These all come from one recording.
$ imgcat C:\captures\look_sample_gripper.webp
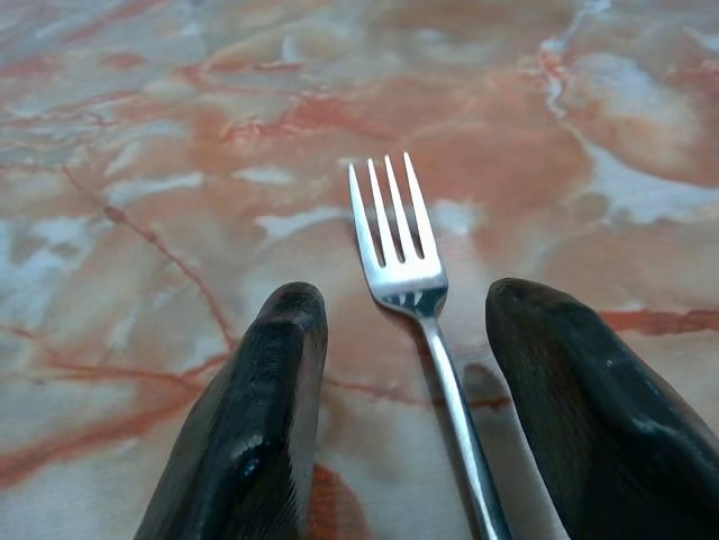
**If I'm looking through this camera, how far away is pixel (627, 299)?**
12.9 cm from the camera.

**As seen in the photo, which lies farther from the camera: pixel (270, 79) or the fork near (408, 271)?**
The farther one is pixel (270, 79).

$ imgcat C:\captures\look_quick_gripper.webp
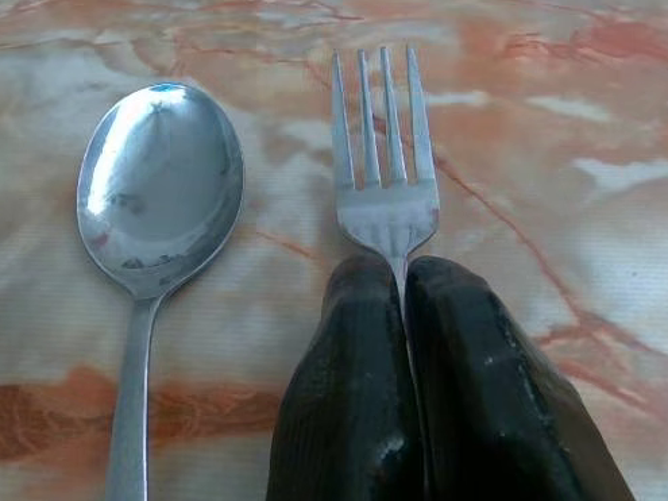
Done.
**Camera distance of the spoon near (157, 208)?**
Close to 12.2 cm.

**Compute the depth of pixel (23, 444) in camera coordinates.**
That's 10.4 cm.

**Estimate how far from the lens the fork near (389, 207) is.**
That's 13.3 cm.

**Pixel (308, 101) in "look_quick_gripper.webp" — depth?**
Roughly 16.4 cm from the viewpoint.

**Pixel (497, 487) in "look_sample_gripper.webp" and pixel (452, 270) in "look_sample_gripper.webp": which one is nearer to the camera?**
It's pixel (497, 487) in "look_sample_gripper.webp".

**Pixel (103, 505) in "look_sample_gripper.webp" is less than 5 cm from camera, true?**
No.

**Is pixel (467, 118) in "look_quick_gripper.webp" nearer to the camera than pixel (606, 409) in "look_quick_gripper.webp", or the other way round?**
pixel (606, 409) in "look_quick_gripper.webp"

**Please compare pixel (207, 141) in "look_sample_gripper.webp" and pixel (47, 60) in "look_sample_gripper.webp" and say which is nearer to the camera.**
Pretty sure it's pixel (207, 141) in "look_sample_gripper.webp".

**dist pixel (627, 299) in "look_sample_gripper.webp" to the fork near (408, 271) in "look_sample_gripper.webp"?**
Looks like 6.3 cm.

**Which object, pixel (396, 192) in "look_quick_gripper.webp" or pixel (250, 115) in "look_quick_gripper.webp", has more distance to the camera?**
Farther: pixel (250, 115) in "look_quick_gripper.webp"

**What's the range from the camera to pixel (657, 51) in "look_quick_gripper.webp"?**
Estimated at 16.8 cm.

